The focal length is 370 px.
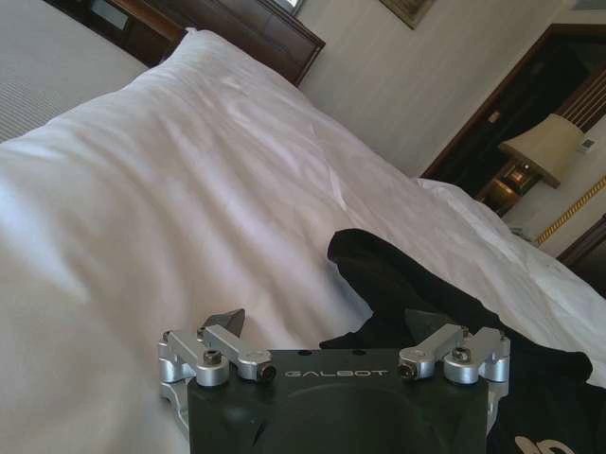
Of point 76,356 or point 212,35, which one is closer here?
point 76,356

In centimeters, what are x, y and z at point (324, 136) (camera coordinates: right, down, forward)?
(4.2, -21.4, 83.3)

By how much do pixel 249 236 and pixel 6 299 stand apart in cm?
17.1

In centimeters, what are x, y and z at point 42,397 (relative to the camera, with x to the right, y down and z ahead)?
(-8.2, 5.1, 11.5)

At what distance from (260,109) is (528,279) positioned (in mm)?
842

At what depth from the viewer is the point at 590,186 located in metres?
2.157

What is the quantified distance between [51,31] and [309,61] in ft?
6.515

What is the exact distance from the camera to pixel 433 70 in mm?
3202

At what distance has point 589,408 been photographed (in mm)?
456

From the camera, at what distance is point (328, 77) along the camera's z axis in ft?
10.249

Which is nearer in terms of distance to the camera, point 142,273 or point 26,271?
point 26,271

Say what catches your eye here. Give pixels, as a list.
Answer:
- clothes (417, 288)

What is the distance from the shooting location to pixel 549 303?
0.918m

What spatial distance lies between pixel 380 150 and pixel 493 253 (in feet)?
8.576

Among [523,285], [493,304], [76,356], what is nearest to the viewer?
[76,356]

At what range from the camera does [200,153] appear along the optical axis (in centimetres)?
35.6

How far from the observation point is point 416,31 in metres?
3.032

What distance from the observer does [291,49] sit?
2555 mm
